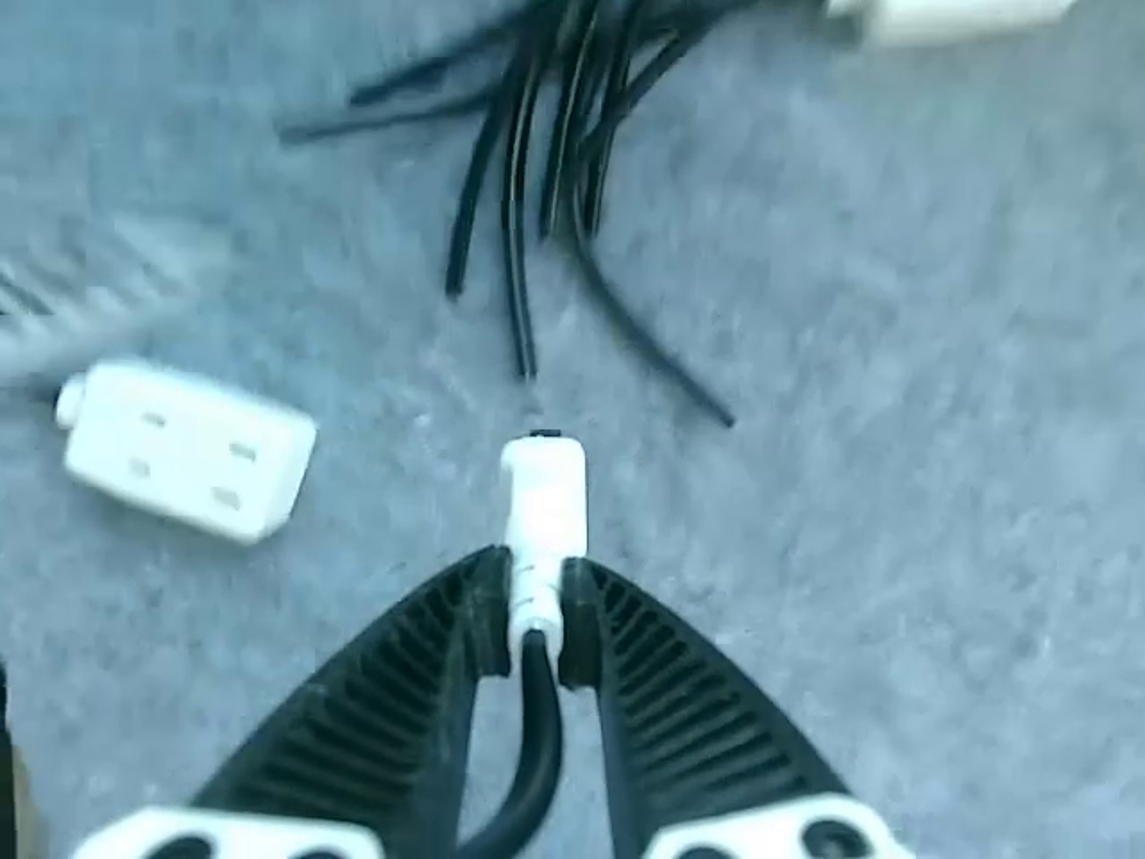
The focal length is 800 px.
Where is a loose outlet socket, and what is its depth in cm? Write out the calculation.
Location: (188, 450)
Edge pixels: (59, 402), (299, 487)
Span in pixels = √((299 - 59)² + (487 - 402)²) = 255 px
Real span ≈ 5.7 cm
Depth = focal length × real span / span in pixels = 800 × 5.7 / 255 = 17.9 cm
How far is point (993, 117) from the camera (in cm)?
19.7
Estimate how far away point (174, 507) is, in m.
0.18
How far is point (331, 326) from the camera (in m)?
0.20
